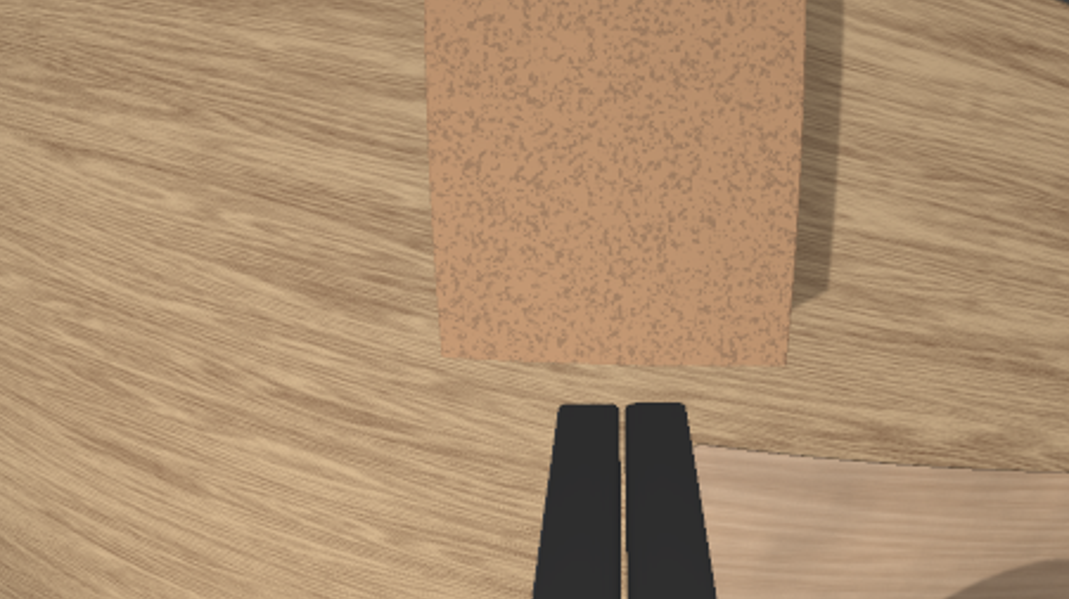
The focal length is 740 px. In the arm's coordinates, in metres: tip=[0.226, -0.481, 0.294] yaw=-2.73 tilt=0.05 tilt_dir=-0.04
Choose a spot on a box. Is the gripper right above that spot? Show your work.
Box: at (615, 166)
Going straight down, the gripper lands at: (642, 174)
Offset right in the image ≈ -0.011 m
Offset up in the image ≈ 0.003 m
Image right, in the arm's axes = (cos(yaw), sin(yaw)) = (cos(-2.73), sin(-2.73)) = (-0.916, -0.400)
Image up, in the arm's axes = (-sin(yaw), cos(yaw)) = (0.400, -0.916)
Move = offset right × image right + offset up × image up = -0.011 × (-0.916, -0.400) + 0.003 × (0.400, -0.916) = (0.011, 0.002) m
New position = tip + move = (0.226, -0.481) + (0.011, 0.002) = (0.237, -0.479) m
Length of the move = √(0.011² + 0.002²) = 0.011 m
Lined up (within 0.02 m)? 0.011 < 0.02, so yes
